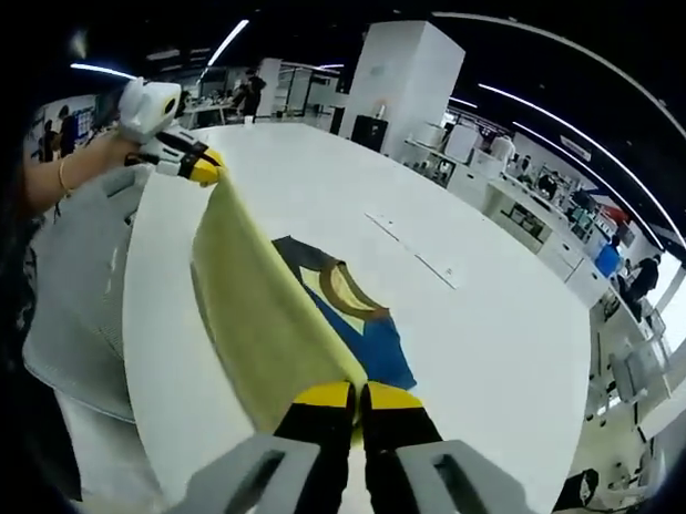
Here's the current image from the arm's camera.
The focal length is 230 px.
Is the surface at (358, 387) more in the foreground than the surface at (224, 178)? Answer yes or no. yes
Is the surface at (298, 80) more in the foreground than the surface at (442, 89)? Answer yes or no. no
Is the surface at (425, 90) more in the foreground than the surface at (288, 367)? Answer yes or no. no
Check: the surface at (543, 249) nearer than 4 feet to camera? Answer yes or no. no
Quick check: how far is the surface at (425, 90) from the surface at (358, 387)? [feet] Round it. 11 feet
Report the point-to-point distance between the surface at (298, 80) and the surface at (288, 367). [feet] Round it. 23 feet
